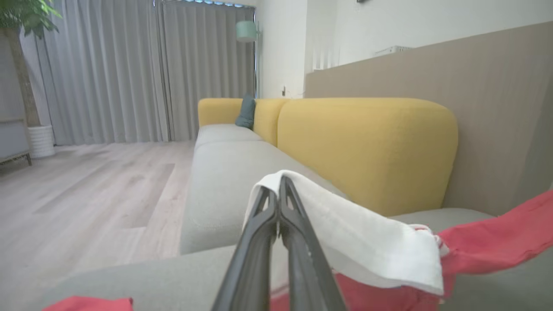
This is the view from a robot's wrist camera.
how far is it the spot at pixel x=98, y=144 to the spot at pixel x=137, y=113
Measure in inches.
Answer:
29.3in
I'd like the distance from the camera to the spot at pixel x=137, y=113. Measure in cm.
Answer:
322.7cm
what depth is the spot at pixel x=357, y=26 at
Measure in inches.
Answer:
61.5in
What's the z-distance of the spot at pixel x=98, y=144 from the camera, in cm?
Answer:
314.8cm
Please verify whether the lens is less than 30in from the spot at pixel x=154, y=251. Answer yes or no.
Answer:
No
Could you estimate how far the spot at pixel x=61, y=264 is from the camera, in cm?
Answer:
84.8cm
